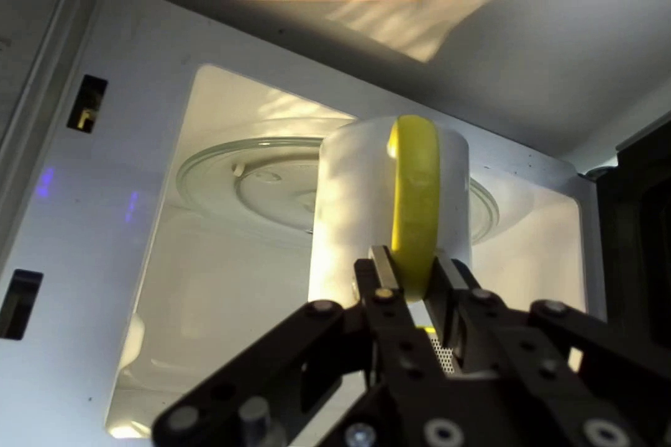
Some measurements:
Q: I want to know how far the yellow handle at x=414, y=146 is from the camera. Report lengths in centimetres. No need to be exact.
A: Roughly 16 centimetres.
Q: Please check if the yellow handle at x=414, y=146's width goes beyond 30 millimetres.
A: no
